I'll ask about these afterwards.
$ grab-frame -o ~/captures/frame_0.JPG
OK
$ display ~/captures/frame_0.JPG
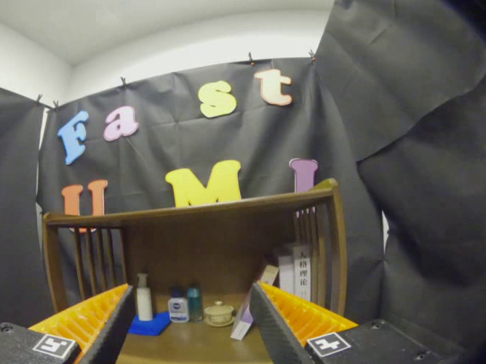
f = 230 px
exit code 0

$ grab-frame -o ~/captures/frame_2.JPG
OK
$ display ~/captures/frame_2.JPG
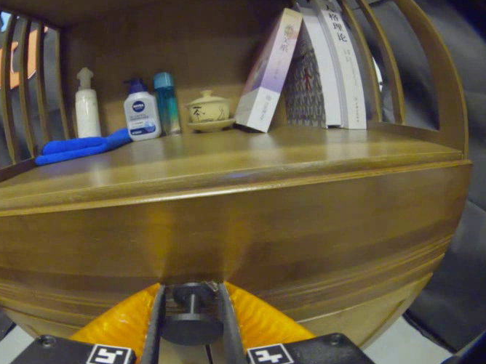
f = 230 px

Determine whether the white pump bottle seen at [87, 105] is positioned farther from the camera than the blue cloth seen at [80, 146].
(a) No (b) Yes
b
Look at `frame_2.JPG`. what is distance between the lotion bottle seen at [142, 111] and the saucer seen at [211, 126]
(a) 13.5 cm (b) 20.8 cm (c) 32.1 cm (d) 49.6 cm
a
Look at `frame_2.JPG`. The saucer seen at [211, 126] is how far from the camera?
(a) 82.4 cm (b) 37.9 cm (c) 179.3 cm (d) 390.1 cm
b
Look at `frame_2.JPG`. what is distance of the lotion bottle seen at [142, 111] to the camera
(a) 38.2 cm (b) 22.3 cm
a
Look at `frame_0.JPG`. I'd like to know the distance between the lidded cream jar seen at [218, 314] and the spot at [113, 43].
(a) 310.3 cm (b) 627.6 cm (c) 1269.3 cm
a
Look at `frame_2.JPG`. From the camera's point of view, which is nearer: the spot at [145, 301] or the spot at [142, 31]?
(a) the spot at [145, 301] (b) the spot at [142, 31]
a
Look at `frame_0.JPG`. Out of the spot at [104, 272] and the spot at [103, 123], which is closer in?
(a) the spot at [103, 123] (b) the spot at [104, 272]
b
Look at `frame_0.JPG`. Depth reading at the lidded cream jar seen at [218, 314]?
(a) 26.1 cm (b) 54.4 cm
b
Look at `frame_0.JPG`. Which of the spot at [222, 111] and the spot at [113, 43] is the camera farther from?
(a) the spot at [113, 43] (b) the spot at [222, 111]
a
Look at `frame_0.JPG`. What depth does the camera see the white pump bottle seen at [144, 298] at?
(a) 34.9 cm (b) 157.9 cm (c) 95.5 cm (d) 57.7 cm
d
